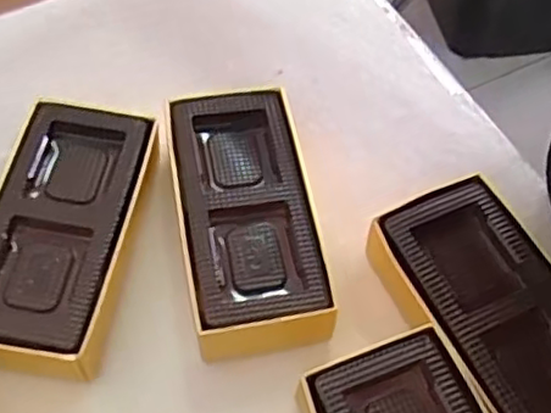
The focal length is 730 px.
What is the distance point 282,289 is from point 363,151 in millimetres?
101

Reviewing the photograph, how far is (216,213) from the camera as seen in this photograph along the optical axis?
30.1cm

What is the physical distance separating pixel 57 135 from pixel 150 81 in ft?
0.259

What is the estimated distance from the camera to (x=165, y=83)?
381mm

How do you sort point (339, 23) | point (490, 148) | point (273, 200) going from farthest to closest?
point (339, 23), point (490, 148), point (273, 200)

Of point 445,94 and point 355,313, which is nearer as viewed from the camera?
point 355,313

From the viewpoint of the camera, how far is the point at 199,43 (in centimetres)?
40.0

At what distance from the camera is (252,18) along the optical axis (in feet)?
1.353

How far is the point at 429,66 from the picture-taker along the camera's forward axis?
39.2 centimetres

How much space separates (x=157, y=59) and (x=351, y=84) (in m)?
0.104

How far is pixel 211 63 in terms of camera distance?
392 millimetres

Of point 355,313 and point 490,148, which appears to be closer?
point 355,313

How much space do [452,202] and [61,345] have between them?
0.167 meters

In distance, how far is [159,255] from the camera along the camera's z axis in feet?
1.026

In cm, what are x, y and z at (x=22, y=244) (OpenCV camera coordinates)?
(-10.1, 1.5, 29.0)

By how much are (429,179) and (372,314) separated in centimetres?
7.5

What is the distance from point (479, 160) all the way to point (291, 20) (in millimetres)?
133

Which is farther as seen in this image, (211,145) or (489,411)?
(211,145)

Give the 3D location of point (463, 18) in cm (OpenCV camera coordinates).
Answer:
(31.0, -31.0, 120.7)

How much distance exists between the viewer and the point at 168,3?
411mm

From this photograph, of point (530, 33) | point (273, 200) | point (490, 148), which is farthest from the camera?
point (530, 33)

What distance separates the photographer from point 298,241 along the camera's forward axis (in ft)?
0.995

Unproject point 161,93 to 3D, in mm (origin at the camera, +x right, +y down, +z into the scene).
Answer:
(-59, -59, 380)
